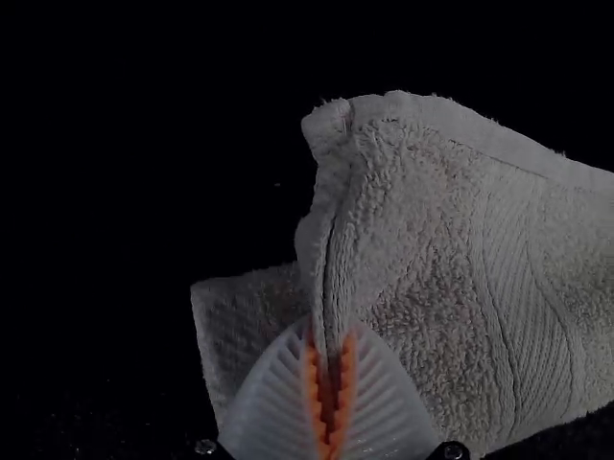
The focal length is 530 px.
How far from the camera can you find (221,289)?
0.178m

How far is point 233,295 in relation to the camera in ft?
0.584

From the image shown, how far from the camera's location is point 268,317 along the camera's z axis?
0.176m

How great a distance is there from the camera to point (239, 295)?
0.584 ft

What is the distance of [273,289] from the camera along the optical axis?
0.179 m

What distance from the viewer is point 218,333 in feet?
0.573

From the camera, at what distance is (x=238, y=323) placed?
0.176 meters

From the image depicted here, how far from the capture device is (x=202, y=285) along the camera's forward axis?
17.8 centimetres

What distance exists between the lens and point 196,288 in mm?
177
